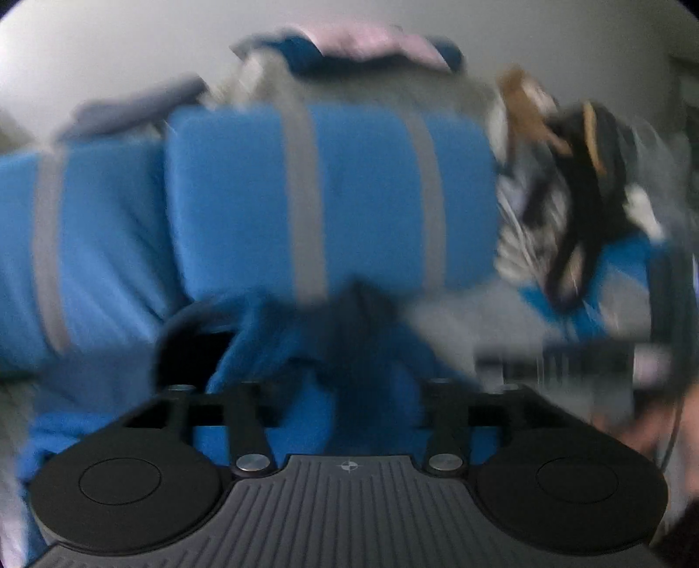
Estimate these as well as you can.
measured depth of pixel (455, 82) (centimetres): 55.1
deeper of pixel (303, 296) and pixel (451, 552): pixel (303, 296)
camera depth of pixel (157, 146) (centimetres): 35.6
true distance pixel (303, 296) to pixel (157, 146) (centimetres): 30.0
